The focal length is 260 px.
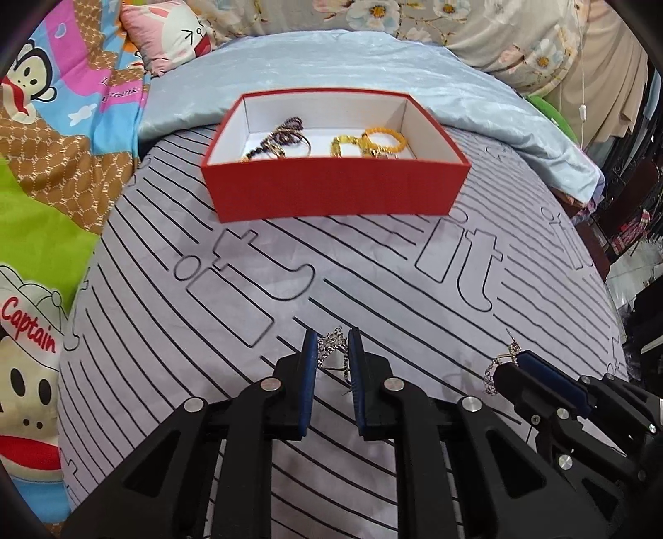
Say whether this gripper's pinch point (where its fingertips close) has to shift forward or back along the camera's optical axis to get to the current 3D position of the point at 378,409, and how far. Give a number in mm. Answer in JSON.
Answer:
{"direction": "back", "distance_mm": 60}

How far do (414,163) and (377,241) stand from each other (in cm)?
7.3

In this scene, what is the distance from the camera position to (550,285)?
0.200 metres

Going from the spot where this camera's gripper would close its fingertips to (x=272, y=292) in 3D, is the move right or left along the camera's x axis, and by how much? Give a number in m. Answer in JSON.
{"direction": "left", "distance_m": 0.045}

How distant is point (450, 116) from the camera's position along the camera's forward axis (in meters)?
0.342

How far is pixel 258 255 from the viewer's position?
0.671 feet

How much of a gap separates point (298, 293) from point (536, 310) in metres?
0.223

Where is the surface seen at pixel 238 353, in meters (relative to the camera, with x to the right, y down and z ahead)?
(-0.065, 0.058, 0.162)

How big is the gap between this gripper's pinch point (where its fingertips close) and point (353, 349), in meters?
0.030

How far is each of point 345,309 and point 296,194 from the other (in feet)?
0.332

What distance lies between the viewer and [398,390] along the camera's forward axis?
0.242 feet

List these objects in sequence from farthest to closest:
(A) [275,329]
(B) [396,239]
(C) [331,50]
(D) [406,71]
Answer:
(C) [331,50]
(D) [406,71]
(B) [396,239]
(A) [275,329]

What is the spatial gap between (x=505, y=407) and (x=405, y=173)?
8.08 inches

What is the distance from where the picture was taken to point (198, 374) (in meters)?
0.151

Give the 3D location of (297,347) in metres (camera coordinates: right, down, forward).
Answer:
(-0.023, 0.053, 0.168)

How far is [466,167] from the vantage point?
18.6 centimetres

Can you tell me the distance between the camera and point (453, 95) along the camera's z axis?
39.9cm

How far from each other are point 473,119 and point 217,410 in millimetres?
511

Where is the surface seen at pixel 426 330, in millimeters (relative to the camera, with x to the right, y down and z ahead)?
(71, 46, 177)

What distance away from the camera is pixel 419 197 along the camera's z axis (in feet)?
0.708

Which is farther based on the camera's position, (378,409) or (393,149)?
(393,149)

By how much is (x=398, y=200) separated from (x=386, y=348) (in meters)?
0.127

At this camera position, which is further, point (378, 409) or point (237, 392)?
point (237, 392)

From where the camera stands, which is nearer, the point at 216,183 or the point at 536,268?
the point at 216,183

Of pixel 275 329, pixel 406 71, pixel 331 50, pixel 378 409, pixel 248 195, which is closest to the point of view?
pixel 378 409

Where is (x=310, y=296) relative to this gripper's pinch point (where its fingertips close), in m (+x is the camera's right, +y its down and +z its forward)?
(-0.015, -0.015, 0.057)

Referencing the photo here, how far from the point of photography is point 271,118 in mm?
299
